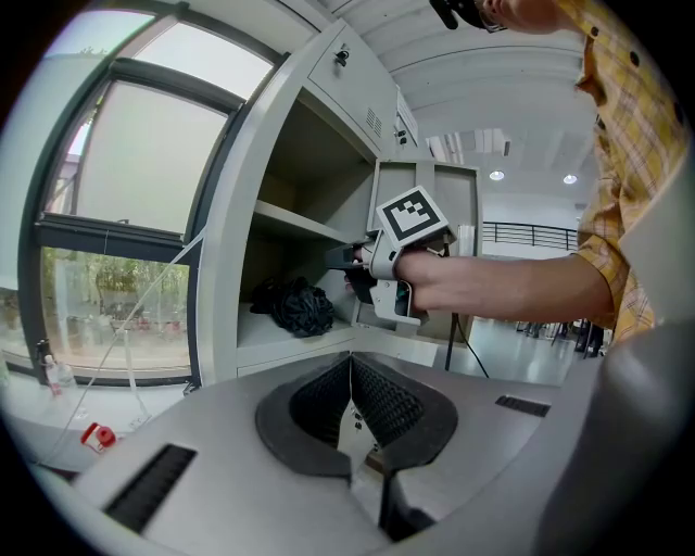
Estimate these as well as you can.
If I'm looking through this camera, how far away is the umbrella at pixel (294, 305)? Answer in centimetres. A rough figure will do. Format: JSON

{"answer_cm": 25}

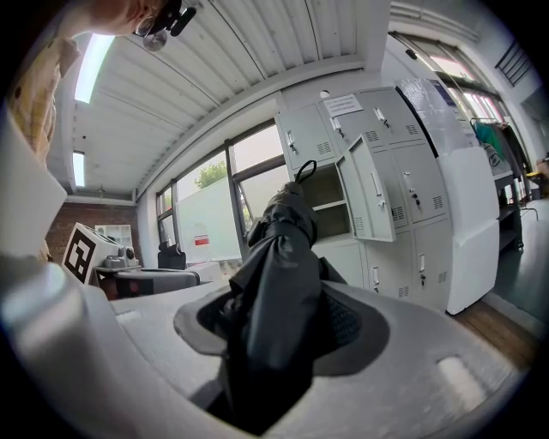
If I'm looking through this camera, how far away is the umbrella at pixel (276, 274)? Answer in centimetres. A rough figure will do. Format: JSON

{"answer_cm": 8}

